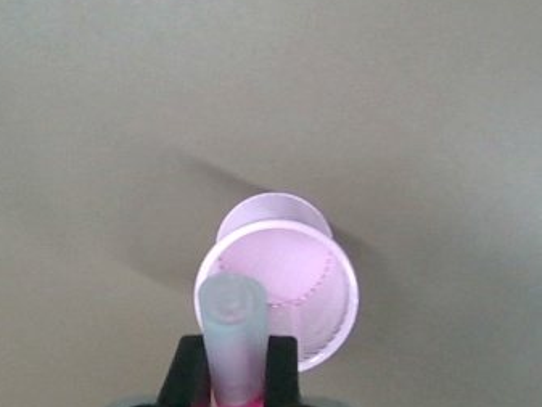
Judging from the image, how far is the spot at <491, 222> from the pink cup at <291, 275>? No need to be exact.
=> 14 centimeters.
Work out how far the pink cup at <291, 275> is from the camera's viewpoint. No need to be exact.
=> 43 centimeters.
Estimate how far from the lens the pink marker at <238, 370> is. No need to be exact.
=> 14 centimeters.
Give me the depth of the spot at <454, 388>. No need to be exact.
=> 46 centimeters.
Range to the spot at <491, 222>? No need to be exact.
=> 43 centimeters.
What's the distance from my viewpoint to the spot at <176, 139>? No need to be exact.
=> 42 centimeters.
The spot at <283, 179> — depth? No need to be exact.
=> 43 centimeters.
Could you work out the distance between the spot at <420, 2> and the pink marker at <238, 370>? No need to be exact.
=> 33 centimeters.
